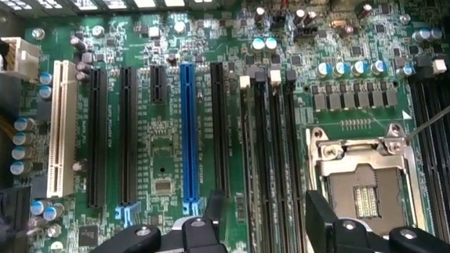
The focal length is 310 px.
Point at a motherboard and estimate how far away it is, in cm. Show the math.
Pixel: (183, 105)
Edges: (34, 147), (415, 122)
Size in the image = sqrt((415 - 34)**2 + (147 - 122)**2) = 382 px
Real size ~ 26.3 cm
Depth = focal length * real size / size in the image = 310 * 26.3 / 382 = 21.3 cm
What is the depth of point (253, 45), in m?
0.22
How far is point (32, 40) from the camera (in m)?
0.22
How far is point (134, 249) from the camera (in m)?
0.08
